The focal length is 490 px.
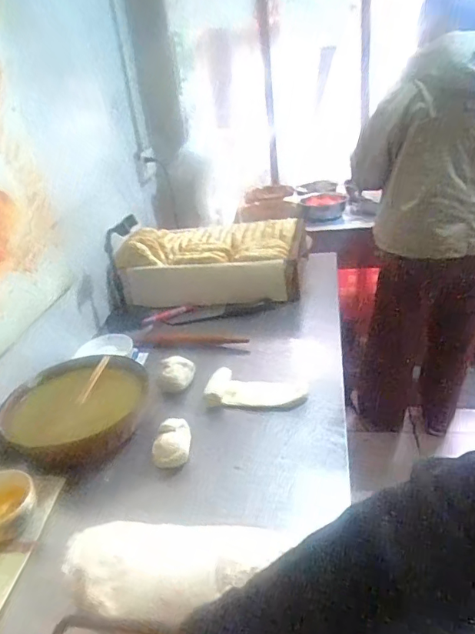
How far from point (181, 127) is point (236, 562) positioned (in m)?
1.62

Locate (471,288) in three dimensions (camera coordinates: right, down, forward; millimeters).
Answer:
(1133, -140, 2356)

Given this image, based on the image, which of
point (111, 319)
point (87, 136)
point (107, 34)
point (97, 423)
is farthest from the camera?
point (87, 136)

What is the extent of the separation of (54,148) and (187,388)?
1.06 meters

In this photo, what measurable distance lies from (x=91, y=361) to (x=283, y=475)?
0.45 metres

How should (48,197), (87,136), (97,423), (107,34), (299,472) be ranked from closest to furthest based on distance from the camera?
(299,472) < (97,423) < (48,197) < (107,34) < (87,136)

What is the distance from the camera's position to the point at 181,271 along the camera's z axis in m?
1.31

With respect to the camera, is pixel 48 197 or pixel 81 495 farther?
pixel 48 197

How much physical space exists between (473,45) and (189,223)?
1318mm

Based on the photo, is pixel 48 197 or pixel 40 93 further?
pixel 40 93

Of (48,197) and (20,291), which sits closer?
(20,291)

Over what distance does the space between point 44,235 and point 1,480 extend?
19.96 inches

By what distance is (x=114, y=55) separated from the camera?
1.45 meters

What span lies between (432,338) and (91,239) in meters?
1.91

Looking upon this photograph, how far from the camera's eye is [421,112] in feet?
4.89

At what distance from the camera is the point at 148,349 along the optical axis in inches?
44.00

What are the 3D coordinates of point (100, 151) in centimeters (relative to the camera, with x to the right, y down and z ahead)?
(-45.8, -55.1, 162.6)

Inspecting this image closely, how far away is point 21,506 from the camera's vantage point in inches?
28.75

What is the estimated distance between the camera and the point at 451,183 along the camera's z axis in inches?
55.03

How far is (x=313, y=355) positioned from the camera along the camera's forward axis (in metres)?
1.11

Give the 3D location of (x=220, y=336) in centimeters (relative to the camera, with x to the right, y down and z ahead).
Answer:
(-4.0, 4.5, 112.3)

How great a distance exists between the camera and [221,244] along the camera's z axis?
55.79 inches

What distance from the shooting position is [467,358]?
257.2 cm
